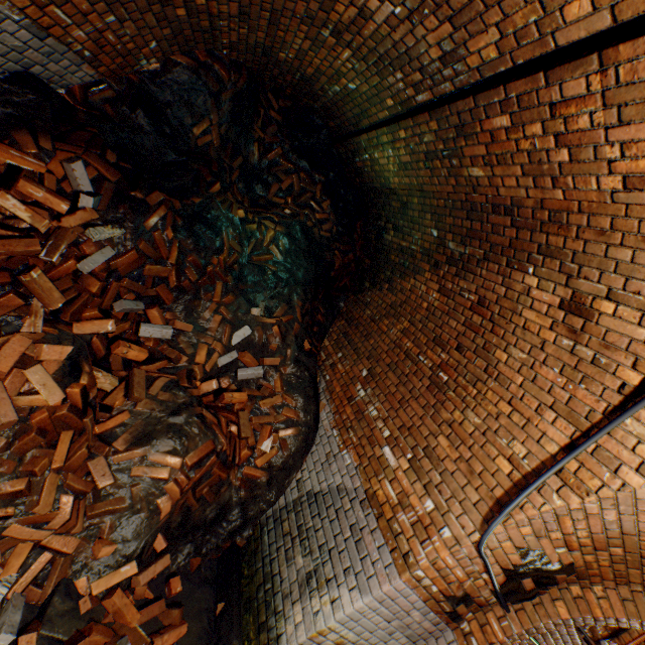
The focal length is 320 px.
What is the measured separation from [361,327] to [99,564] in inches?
168

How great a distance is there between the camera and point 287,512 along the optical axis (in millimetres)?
3670

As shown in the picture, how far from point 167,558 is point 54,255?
2840 millimetres

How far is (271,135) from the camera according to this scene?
17.3ft

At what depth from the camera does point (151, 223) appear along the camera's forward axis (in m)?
3.18

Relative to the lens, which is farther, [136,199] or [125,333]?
[125,333]

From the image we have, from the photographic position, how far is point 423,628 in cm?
310

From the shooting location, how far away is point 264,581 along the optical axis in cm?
321

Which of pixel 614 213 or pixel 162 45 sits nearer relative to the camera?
pixel 614 213

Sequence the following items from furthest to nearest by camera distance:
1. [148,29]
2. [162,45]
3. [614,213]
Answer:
[162,45]
[148,29]
[614,213]

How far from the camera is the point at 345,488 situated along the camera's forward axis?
352cm

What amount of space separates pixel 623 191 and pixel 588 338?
3.39ft

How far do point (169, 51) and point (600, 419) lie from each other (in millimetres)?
5296

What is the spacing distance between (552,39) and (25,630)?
493 cm

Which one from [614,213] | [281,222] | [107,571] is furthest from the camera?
[281,222]

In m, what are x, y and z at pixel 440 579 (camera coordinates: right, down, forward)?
(1.01, 2.19, 2.74)

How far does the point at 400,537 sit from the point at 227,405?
2.38 metres

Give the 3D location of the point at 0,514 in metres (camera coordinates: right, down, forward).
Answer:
(-2.18, 1.30, 2.18)

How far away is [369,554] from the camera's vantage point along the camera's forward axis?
9.50 feet

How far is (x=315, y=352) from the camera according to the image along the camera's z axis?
4.93 metres

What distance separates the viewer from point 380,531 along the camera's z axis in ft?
9.82

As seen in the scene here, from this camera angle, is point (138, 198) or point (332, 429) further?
point (332, 429)

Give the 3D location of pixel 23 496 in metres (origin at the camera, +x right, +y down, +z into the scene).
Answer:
(-2.06, 1.20, 2.22)
